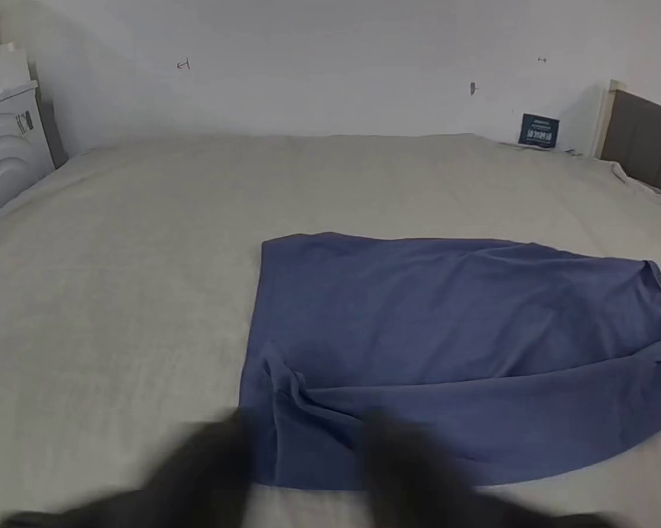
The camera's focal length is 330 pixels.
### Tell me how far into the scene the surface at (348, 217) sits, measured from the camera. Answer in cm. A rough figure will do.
55 centimeters

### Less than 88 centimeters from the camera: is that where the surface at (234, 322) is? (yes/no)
Yes

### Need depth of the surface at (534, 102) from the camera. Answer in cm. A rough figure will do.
100 centimeters

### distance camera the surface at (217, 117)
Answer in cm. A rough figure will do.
104 centimeters

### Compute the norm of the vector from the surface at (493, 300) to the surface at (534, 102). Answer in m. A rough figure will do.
1.04 meters

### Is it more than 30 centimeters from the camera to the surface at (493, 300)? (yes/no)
Yes

